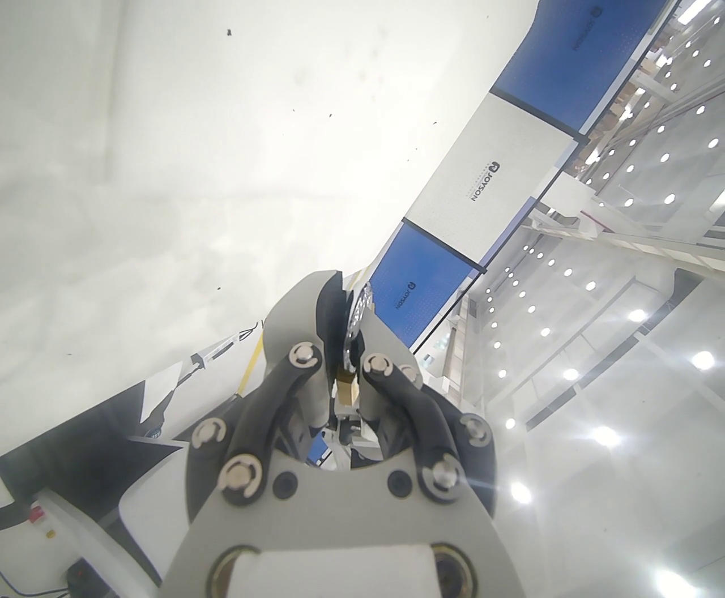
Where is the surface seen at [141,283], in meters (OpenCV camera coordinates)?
(-0.130, -0.009, 0.163)

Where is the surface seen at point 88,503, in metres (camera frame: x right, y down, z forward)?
(-0.490, 0.379, 0.450)

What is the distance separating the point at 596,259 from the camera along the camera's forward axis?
5.126m

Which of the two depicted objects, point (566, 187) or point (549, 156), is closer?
point (549, 156)

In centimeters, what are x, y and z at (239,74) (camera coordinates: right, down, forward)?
(-5.4, -10.7, 12.3)

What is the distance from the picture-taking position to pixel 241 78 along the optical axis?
125 mm

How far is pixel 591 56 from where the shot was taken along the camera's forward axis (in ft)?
6.526

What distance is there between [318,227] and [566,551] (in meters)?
5.065

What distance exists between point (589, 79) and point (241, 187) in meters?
3.308

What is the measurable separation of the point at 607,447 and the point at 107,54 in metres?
5.139

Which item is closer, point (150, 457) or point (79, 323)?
point (79, 323)

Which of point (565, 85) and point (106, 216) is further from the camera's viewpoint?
point (565, 85)

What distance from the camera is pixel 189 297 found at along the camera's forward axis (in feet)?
0.687

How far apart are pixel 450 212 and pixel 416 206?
364mm

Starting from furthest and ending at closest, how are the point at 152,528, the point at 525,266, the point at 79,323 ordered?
1. the point at 525,266
2. the point at 152,528
3. the point at 79,323

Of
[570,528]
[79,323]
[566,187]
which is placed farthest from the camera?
[566,187]

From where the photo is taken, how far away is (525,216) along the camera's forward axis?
8.399 feet

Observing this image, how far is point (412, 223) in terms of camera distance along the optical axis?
9.933 ft

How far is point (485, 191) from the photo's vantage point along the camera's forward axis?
2.640 meters

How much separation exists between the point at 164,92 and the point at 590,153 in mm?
8338

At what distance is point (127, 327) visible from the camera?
0.579 ft

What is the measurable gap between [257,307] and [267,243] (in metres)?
0.107

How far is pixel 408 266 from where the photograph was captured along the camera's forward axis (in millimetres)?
3170
